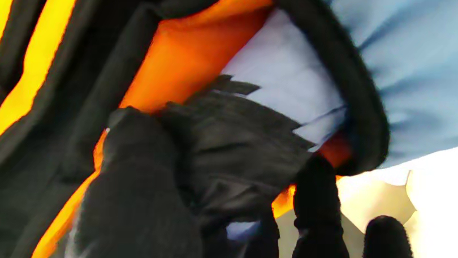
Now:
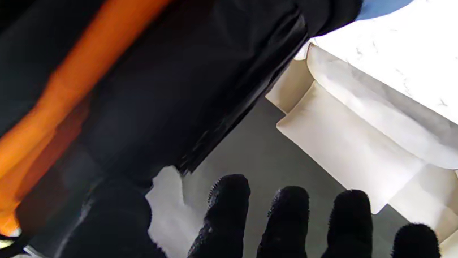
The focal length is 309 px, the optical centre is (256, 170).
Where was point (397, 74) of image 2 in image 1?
out of view
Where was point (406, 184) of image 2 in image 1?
out of view
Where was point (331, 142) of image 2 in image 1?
out of view
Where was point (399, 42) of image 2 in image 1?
out of view
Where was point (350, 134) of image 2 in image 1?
out of view
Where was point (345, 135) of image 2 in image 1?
out of view
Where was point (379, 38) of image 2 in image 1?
out of view
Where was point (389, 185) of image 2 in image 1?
out of view
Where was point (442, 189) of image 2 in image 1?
out of view
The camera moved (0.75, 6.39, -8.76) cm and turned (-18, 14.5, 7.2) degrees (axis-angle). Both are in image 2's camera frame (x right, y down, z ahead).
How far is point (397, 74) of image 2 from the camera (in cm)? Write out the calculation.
Match in image 1: out of view, so can't triangulate
Estimated depth ≈ 41.1 cm
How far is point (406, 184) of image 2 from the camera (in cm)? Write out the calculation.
Match in image 1: out of view, so can't triangulate
Estimated depth ≈ 63.0 cm
